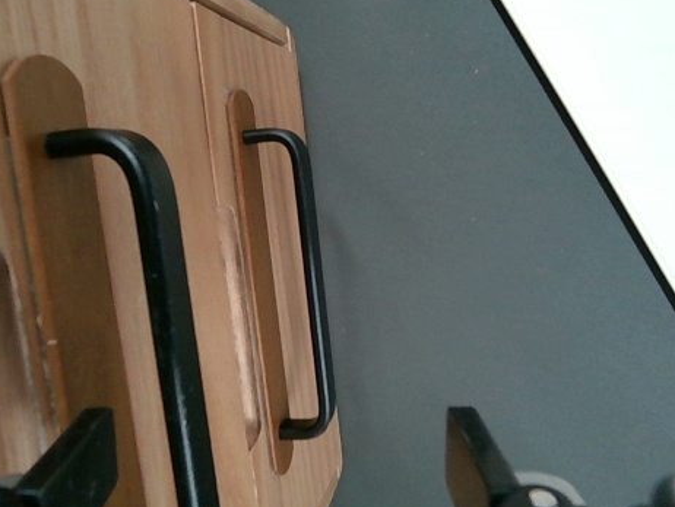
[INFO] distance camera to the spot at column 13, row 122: 14.1 centimetres
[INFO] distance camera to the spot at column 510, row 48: 37.2 centimetres
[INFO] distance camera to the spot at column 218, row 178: 26.1 centimetres
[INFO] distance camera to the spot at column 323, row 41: 39.9 centimetres
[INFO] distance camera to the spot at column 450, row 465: 13.5 centimetres
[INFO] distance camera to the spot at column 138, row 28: 20.3 centimetres
